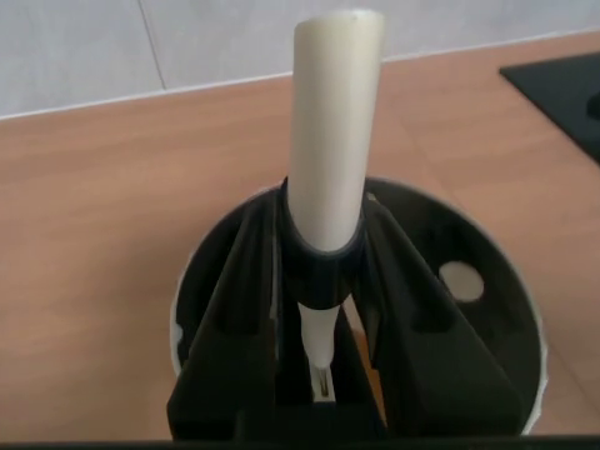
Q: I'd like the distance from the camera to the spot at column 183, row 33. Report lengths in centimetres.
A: 55.7 cm
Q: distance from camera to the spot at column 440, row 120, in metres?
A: 0.565 m
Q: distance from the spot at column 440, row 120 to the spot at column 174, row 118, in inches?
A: 14.3 in
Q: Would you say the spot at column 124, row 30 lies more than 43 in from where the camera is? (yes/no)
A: No
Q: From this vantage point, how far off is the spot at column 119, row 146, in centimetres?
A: 51.0 cm
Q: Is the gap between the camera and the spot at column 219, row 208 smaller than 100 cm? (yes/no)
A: Yes
